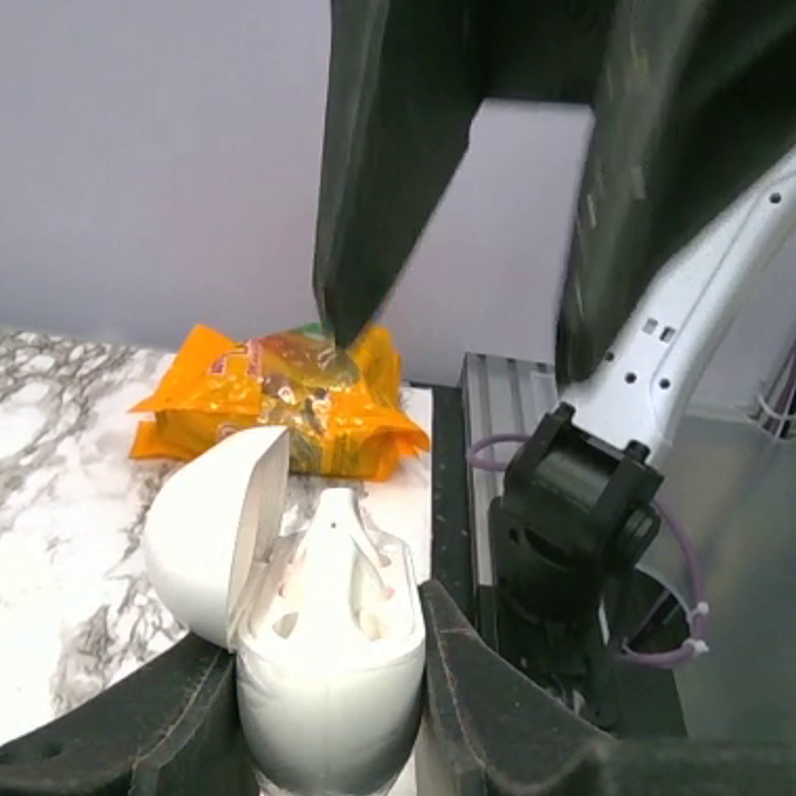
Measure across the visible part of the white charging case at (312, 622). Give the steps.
True size ≈ 4.8 cm
Opposite edges: (212, 449), (398, 769)
Size in the image = sqrt((398 - 212)^2 + (769 - 449)^2) = 370 px
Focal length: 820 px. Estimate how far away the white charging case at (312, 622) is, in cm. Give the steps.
Distance = focal length * true size / size in the image = 820 * 4.8 / 370 = 10.6 cm
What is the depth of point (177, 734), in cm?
8.1
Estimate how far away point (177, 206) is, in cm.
69.4
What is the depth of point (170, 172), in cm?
67.6
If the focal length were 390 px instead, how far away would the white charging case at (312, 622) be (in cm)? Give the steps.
Distance = focal length * true size / size in the image = 390 * 4.8 / 370 = 5.1 cm
